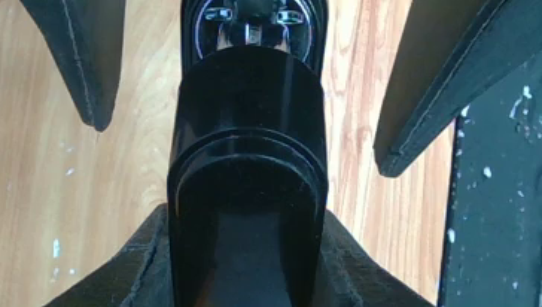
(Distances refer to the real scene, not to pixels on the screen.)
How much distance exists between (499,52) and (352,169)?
24.2 cm

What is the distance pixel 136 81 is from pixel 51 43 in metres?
0.20

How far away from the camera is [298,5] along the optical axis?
0.498 ft

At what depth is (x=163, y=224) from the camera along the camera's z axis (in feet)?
0.41

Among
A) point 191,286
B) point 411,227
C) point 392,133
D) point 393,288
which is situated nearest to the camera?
point 393,288

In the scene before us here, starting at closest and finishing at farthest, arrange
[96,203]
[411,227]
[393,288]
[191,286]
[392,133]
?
[393,288], [191,286], [392,133], [96,203], [411,227]

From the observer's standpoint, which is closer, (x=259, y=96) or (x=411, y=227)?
(x=259, y=96)

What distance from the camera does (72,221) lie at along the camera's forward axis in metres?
0.31

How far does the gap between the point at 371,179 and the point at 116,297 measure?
28.4cm

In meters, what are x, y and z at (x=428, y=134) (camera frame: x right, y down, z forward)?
(0.035, -0.004, 0.147)

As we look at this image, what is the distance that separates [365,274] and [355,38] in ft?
0.91

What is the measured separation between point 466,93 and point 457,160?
0.26 meters

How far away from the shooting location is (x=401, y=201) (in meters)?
0.37

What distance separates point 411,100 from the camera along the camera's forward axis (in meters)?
0.14

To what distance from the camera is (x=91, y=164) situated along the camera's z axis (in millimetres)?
319

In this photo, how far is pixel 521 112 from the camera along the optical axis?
0.39 m

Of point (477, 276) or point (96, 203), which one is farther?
point (477, 276)

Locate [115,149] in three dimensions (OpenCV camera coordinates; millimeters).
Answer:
(-79, -2, 322)

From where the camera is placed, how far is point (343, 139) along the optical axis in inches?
14.12

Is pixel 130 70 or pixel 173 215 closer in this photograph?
pixel 173 215

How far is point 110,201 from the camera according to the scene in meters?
0.32

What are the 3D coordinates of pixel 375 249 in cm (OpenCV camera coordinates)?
(5.8, 5.3, 36.2)

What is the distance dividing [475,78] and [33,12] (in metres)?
0.09
